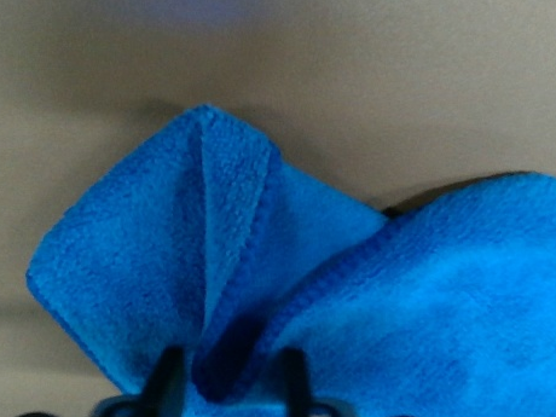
1. What depth would a depth sensor at the camera report for the towel located at (362, 313)?
Depth: 14.6 centimeters.
2. From where this photo was taken, how far away is pixel (57, 287)?
It's roughly 13.1 centimeters from the lens.
3. distance camera pixel (4, 252)
Close to 13.9 centimeters.
4. Between the towel located at (362, 313) and pixel (46, 53), what's the distance?
Looks like 11.5 centimeters.
5. Checking: how far is pixel (552, 398) from my camera right now?
About 17.4 centimeters from the camera.
6. how about pixel (46, 53), is it farther than 29 centimeters from the camera
nope
7. Work out which of pixel (498, 213) and pixel (482, 371) is closer to the camera.
Pixel (498, 213) is the nearer one.
